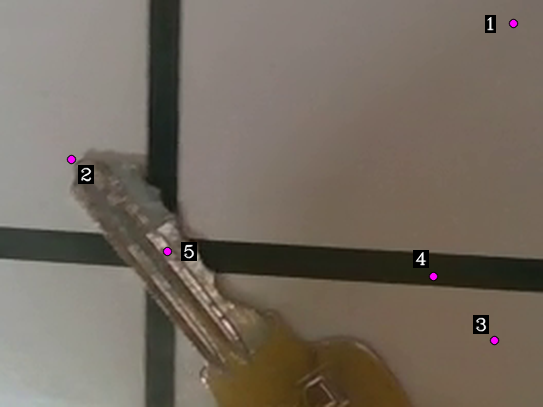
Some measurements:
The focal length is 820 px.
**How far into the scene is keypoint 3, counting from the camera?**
97 mm.

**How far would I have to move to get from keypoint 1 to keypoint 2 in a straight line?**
53 mm.

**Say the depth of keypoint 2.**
97 mm.

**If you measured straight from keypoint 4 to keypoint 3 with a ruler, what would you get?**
11 mm.

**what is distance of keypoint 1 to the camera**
88 mm.

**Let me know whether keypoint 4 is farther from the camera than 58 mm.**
Yes.

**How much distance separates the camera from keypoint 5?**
97 mm.

